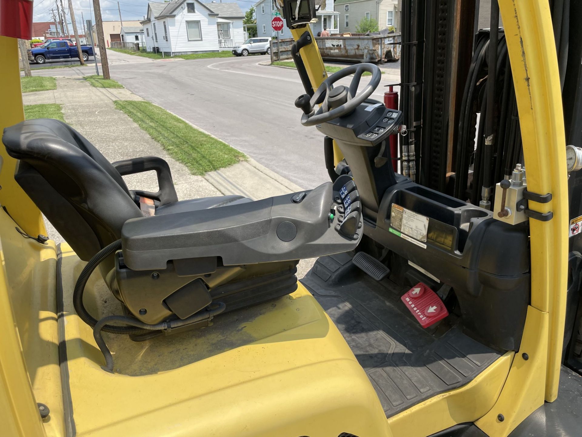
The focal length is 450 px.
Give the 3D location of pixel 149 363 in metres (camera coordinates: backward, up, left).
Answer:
(-1.42, -0.46, 0.44)

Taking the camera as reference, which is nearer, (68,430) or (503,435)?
(68,430)

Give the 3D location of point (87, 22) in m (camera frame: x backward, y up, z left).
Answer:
(-15.17, 6.57, 6.84)

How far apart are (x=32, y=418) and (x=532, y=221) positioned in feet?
4.79

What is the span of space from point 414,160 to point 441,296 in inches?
30.5

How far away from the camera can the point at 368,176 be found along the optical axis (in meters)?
2.17

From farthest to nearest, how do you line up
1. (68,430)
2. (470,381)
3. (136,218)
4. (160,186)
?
(160,186), (470,381), (136,218), (68,430)

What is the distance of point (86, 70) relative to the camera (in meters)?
26.6

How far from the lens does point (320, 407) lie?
4.07 ft

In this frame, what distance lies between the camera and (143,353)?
4.83ft

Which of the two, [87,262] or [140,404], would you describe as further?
[87,262]

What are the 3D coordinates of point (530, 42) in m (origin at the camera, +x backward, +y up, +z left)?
(-1.23, 0.48, -0.65)

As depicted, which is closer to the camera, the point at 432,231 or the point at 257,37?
the point at 432,231

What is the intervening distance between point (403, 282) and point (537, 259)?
3.11 ft

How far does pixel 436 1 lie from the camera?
7.14 ft

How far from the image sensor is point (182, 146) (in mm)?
7988

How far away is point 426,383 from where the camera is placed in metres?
1.80

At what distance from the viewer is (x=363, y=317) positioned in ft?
7.39

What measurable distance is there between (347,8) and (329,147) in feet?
145

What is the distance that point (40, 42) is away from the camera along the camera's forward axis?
1494 inches

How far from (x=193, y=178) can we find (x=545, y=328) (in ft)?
17.5

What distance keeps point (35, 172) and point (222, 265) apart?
2.17 feet

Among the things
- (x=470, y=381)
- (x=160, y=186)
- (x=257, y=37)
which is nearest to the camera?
(x=470, y=381)
